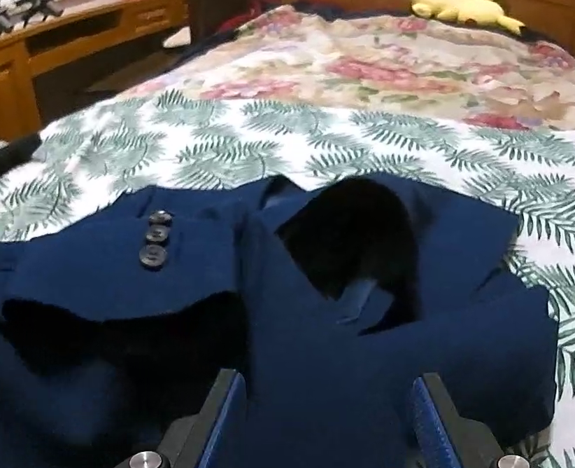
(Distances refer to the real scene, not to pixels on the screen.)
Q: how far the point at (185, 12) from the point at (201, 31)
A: around 61.9 cm
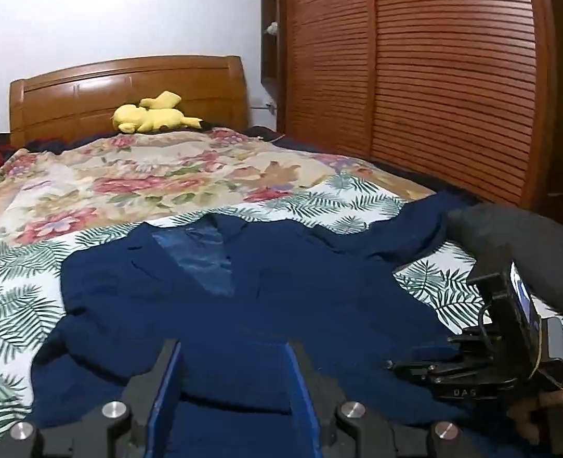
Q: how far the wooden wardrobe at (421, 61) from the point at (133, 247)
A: around 104.5 cm
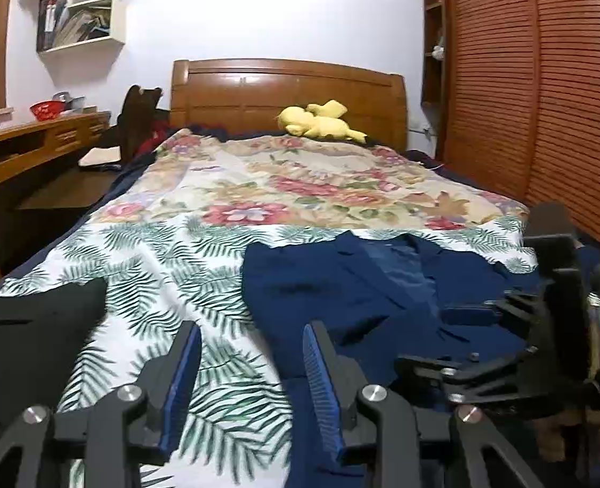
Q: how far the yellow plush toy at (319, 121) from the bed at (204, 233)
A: around 127.7 cm
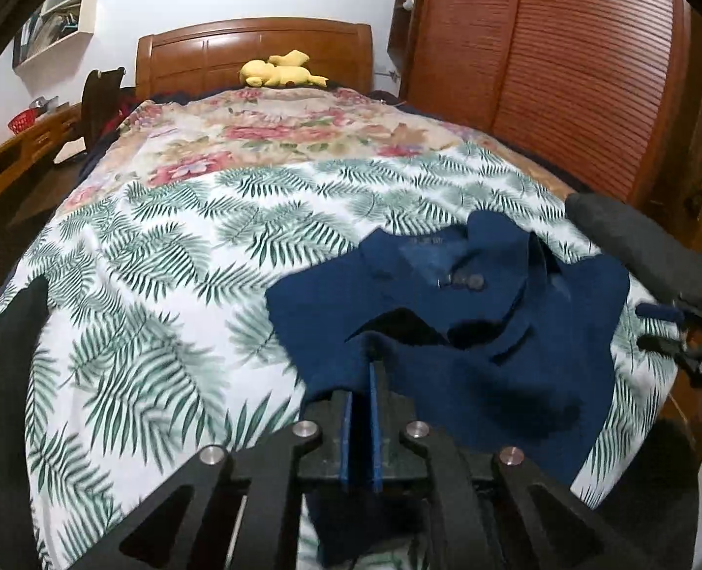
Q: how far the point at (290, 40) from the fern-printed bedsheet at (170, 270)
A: around 174.3 cm
